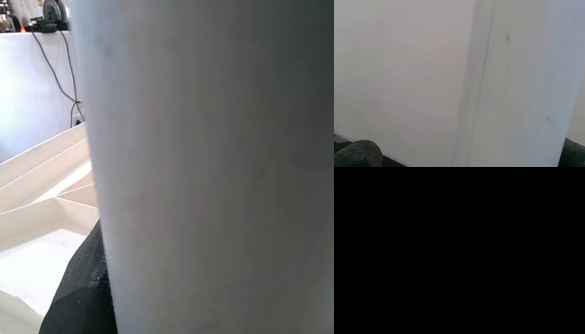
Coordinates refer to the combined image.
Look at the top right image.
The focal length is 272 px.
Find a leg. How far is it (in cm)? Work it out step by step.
Location: (520, 107)
Opposite edges: (462, 105), (569, 122)
Apparent size = √((569 − 462)² + (122 − 105)²) = 108 px
True size ≈ 2.9 cm
Depth = focal length × true size / apparent size = 272 × 2.9 / 108 = 7.3 cm
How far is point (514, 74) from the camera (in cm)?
6.6
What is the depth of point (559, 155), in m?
0.077
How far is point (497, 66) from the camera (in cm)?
6.7
